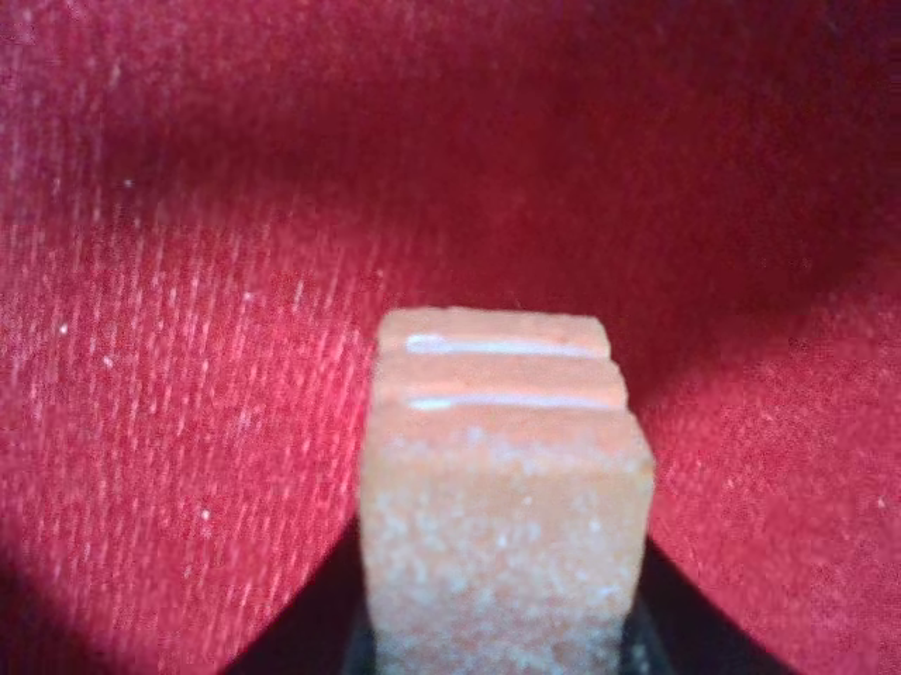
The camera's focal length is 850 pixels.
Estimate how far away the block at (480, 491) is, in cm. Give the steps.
Real size ≈ 2.7 cm
Edges: (361, 491), (652, 491)
Size in pixels = 652 - 361 = 291 px
Distance from the camera = focal length * real size / size in pixels = 850 * 2.7 / 291 = 7.9 cm
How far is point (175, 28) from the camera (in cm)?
11.3
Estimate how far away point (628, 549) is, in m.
0.081
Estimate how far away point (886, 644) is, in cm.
18.0
